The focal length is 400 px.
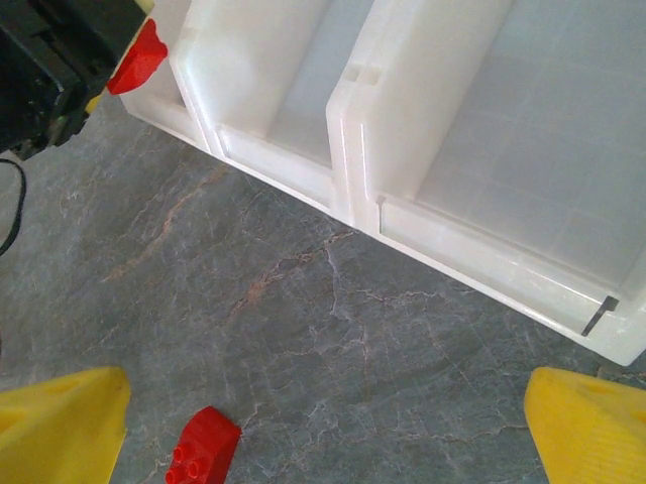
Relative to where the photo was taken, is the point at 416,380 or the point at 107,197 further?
the point at 107,197

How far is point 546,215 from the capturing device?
0.588ft

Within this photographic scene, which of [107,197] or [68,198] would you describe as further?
[68,198]

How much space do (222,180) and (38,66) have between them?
0.142 m

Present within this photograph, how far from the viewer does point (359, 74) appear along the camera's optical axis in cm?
15.3

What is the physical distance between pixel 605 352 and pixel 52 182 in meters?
0.521

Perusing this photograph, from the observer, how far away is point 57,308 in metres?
0.396

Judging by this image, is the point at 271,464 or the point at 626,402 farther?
the point at 271,464

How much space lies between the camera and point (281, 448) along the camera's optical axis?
0.772 feet

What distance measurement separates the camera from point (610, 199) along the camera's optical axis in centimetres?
16.7

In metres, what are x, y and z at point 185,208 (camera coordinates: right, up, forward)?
(-0.114, 0.024, 0.315)

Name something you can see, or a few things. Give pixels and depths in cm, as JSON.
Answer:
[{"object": "containers", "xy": [474, 257], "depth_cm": 16.2}, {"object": "loose red lego", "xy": [202, 447], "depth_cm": 24.3}, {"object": "held red lego", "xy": [136, 55], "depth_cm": 21.1}]

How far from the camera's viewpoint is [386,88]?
0.155 m

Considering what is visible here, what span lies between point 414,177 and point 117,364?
28.9 centimetres

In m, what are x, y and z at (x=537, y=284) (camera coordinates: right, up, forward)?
(0.077, -0.017, 0.143)

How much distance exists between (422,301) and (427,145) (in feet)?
0.267

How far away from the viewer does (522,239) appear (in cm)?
18.3

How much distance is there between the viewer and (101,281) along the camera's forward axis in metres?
0.361
